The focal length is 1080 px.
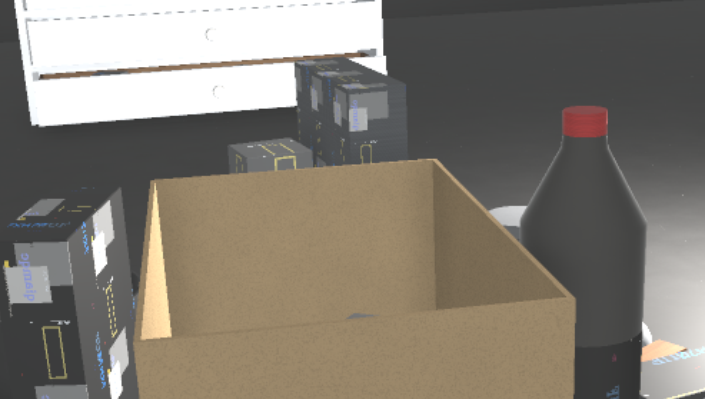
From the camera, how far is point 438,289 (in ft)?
3.35

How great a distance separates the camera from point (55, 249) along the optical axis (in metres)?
0.80

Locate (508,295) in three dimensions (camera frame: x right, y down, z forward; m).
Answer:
(0.113, 0.069, 0.777)

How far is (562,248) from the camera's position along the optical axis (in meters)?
0.72

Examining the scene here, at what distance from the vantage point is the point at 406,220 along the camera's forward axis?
1013 mm

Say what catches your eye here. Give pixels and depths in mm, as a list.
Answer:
- bottle [608, 286]: 721 mm
- box [69, 341]: 819 mm

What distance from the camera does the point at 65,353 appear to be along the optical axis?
2.696 feet

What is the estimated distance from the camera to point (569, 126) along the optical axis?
2.383ft

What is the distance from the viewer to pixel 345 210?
3.285 ft

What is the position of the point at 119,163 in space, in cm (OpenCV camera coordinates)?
(-42.9, -6.5, 201.5)

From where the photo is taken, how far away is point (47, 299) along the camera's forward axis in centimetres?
81.0
